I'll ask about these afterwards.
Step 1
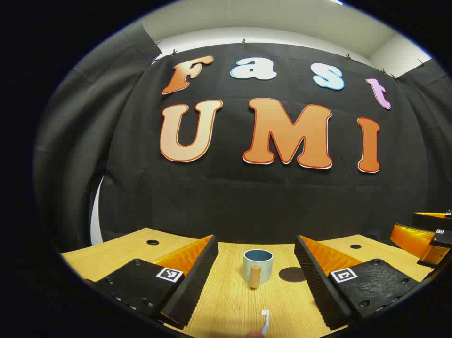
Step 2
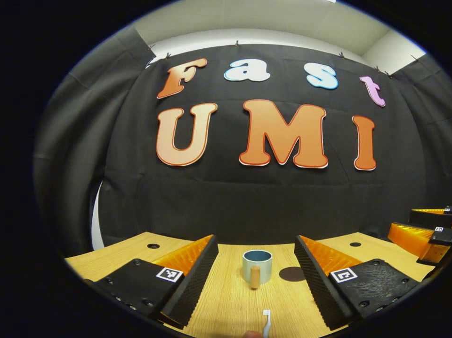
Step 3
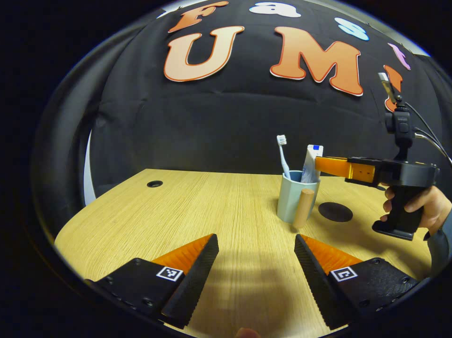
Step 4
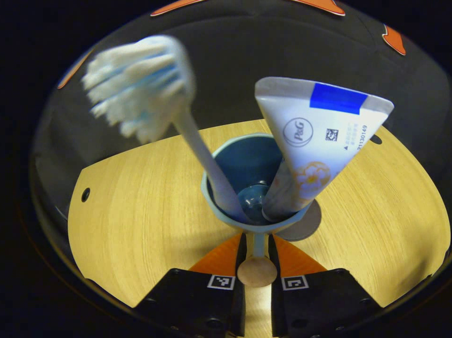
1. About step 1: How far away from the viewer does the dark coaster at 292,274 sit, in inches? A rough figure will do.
12 inches
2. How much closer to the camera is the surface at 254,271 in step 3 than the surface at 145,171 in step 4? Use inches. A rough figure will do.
6 inches
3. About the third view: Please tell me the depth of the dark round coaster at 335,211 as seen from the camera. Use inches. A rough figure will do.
12 inches
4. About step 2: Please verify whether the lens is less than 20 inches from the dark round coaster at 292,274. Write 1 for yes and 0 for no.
1
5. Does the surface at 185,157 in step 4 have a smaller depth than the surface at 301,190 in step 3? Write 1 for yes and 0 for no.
0
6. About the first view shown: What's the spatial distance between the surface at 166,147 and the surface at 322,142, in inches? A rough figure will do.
28 inches
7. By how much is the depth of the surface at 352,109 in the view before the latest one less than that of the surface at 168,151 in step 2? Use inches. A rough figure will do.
11 inches
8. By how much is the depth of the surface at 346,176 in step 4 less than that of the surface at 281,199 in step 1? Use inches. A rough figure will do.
14 inches
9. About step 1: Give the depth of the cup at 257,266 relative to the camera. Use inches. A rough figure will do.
11 inches
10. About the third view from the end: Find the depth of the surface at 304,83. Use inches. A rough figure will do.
23 inches
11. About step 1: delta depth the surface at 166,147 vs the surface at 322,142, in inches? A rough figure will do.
5 inches
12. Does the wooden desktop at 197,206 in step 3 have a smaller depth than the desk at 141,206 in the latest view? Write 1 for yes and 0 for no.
0
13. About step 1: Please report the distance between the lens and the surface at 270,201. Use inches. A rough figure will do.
23 inches
